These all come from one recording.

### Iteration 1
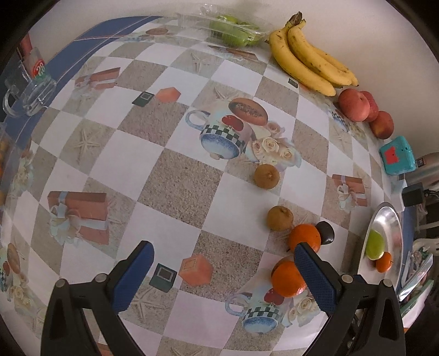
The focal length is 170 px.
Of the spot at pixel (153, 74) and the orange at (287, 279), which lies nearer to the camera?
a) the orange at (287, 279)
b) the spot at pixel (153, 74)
a) the orange at (287, 279)

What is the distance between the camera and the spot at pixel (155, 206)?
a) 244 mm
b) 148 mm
b) 148 mm


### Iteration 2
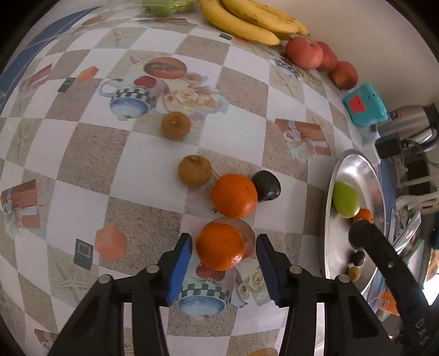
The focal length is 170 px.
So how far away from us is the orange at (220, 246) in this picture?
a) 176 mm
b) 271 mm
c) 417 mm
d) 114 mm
d) 114 mm

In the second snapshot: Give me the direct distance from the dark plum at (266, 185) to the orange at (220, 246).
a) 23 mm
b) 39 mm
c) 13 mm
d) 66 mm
d) 66 mm

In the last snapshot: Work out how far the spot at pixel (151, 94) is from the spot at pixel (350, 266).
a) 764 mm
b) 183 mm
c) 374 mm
c) 374 mm

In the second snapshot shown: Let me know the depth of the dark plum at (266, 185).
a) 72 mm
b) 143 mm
b) 143 mm

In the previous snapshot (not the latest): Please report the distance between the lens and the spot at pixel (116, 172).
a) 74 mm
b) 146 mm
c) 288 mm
b) 146 mm

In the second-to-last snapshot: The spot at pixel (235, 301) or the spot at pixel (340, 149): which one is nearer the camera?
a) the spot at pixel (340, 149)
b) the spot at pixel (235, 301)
b) the spot at pixel (235, 301)

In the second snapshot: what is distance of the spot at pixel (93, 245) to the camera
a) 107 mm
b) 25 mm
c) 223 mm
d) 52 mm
a) 107 mm

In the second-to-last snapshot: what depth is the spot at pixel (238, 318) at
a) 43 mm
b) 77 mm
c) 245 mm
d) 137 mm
d) 137 mm

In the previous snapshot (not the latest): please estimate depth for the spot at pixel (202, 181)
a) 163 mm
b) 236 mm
a) 163 mm

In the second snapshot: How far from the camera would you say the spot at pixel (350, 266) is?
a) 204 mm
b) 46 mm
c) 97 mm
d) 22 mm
a) 204 mm

